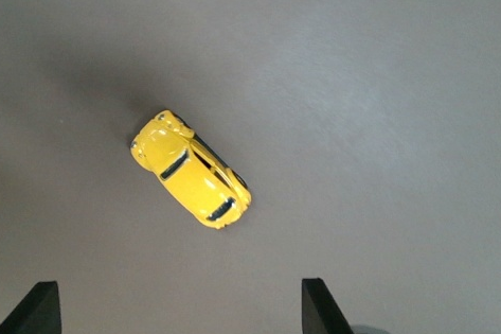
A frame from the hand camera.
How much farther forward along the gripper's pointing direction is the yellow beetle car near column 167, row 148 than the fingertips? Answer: 139mm
